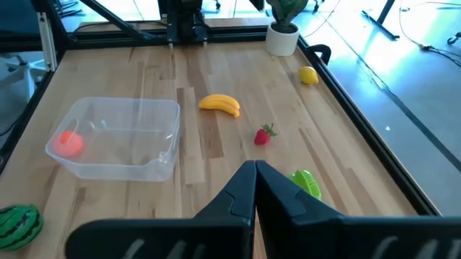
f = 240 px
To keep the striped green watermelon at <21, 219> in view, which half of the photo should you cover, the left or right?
right

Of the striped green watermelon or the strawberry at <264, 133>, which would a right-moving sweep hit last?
the strawberry

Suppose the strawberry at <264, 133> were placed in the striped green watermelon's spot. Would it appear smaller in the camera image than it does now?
no

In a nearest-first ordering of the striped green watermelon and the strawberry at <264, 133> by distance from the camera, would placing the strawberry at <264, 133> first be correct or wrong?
wrong

